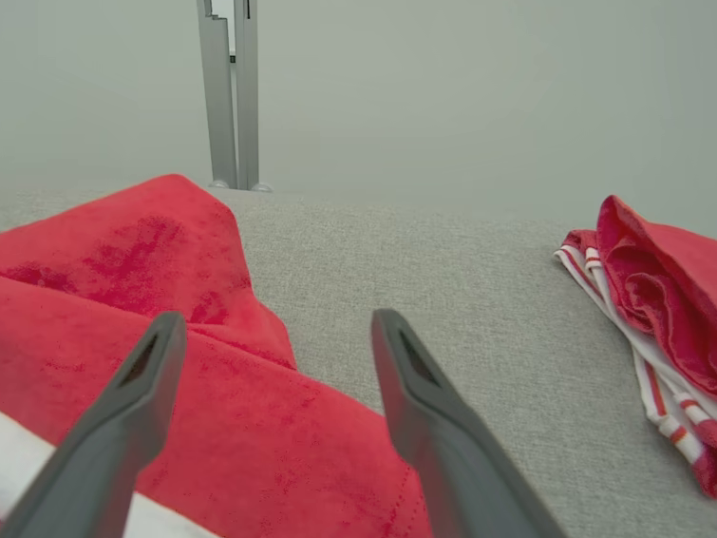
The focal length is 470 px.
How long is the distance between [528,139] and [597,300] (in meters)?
0.442

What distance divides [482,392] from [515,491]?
0.168 m

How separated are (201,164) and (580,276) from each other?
1.902 ft

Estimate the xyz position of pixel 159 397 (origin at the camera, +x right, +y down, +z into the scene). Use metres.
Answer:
(-0.036, 0.024, 0.080)

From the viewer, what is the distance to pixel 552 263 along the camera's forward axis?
0.342 metres

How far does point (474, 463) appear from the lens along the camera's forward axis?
7.3cm

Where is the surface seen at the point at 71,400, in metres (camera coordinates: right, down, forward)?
(-0.086, 0.040, 0.126)

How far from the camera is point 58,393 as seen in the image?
0.126 metres

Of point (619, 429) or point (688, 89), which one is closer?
point (619, 429)

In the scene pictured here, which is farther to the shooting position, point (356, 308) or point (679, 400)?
point (356, 308)

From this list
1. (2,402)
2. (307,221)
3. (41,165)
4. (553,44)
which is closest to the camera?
(2,402)

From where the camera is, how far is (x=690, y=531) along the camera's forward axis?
0.191 metres

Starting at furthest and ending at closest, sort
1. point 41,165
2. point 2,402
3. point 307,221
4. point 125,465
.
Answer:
point 41,165, point 307,221, point 2,402, point 125,465

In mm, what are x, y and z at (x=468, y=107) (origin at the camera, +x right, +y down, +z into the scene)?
(142, -213, 672)

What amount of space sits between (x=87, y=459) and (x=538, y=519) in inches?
2.50

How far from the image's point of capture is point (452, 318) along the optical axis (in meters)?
0.274

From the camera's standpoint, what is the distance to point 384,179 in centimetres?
72.9

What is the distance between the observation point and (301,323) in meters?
0.251

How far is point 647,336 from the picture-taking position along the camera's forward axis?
0.266 metres

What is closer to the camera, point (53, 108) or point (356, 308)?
point (356, 308)

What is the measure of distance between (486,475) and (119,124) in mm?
775

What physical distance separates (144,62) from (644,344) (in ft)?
2.209

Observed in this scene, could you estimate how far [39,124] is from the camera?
686 mm
